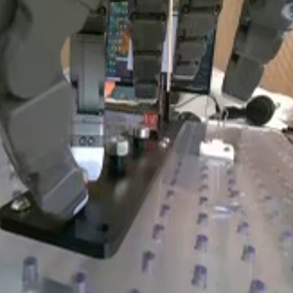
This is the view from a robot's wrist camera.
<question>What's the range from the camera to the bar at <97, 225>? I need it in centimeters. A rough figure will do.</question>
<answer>13 cm</answer>
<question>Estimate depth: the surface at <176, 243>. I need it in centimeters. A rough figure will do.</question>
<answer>13 cm</answer>
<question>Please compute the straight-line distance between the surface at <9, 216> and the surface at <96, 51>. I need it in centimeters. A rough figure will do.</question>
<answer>8 cm</answer>
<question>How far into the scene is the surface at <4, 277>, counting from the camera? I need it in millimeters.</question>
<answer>98 mm</answer>
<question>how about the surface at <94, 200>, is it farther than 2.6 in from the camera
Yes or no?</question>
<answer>yes</answer>
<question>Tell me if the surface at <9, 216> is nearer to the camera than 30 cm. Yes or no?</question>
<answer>yes</answer>
